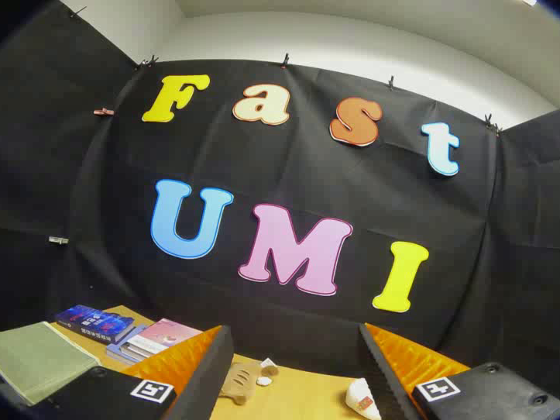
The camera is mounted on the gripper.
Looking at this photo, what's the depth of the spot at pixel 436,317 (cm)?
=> 82 cm
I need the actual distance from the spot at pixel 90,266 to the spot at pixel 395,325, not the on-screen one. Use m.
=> 1.46 m
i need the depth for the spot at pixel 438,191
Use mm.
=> 930 mm
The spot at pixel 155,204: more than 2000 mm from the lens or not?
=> No
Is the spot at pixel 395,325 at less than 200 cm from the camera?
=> Yes
